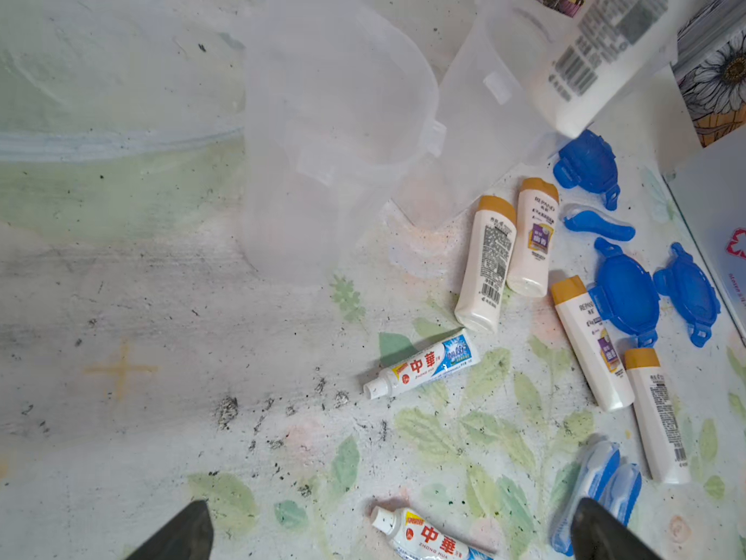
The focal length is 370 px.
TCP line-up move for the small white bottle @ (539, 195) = 5.6 inches to the right, then 1.0 inches up
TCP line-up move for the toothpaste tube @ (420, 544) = 0.6 inches to the right, then 5.4 inches down
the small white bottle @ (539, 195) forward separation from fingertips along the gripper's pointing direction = 12.2 inches
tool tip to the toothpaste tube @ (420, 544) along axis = 3.2 inches
